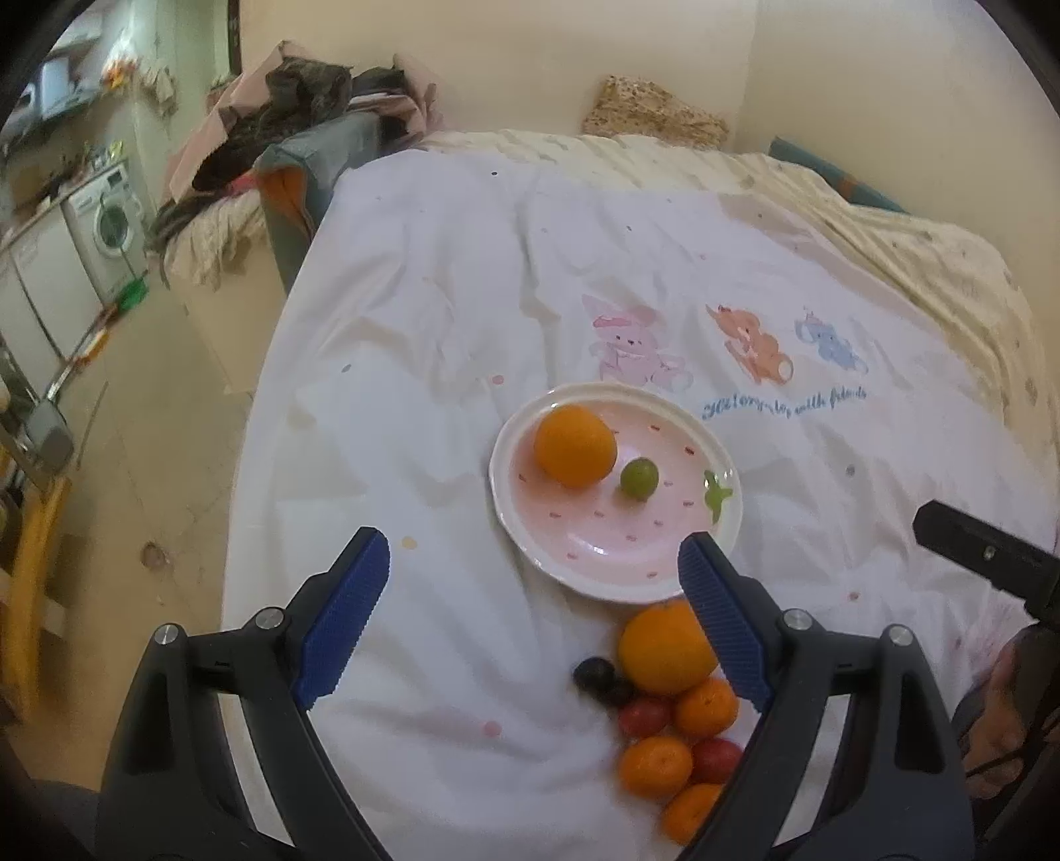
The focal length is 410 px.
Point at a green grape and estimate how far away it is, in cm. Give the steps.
Pixel: (638, 479)
Edge pixels: (625, 493), (654, 464)
Apparent size = sqrt((654 - 625)**2 + (493 - 464)**2) = 41 px
Real size ~ 3.2 cm
Depth = focal length * real size / apparent size = 410 * 3.2 / 41 = 32.0 cm
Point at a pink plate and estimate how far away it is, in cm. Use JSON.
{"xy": [601, 542], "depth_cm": 28.6}
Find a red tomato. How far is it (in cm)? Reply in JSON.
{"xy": [646, 716], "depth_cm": 18.9}
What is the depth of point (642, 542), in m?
0.29
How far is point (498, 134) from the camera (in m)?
0.83
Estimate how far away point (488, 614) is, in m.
0.23
